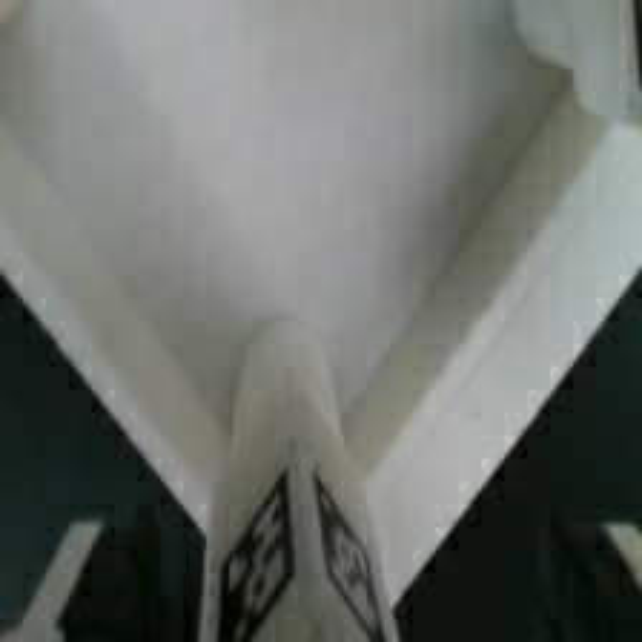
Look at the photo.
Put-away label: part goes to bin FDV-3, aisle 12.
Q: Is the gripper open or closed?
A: The gripper is open.
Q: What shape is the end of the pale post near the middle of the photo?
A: The end of the post is rounded.
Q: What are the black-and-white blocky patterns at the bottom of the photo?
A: They are fiducial markers, the kind a camera can use for tracking.
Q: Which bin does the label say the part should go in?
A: The part should go in bin FDV-3.
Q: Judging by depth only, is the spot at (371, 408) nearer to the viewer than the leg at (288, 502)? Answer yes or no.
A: No
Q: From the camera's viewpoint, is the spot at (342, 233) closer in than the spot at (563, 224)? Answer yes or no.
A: No
